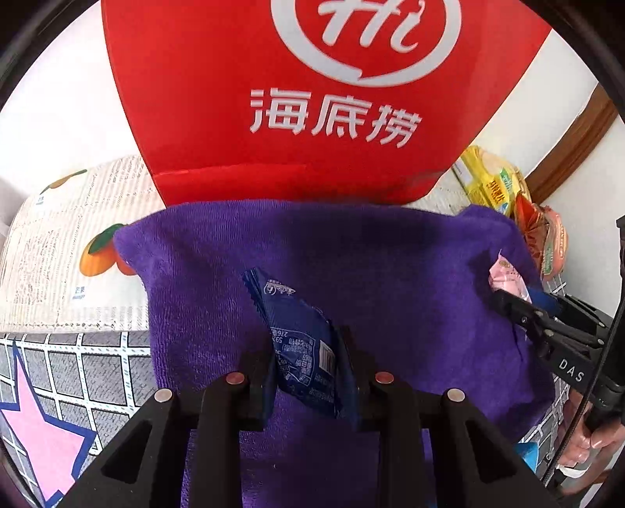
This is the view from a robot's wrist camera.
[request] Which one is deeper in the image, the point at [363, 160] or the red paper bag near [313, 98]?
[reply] the point at [363, 160]
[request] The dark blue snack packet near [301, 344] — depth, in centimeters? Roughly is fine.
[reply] approx. 9 centimeters
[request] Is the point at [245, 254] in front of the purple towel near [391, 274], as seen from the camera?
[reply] yes
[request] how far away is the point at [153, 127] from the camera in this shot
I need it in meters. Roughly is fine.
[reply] approx. 0.09 meters
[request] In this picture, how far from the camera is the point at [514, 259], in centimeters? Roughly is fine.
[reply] approx. 18 centimeters
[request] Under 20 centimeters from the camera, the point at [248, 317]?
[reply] yes
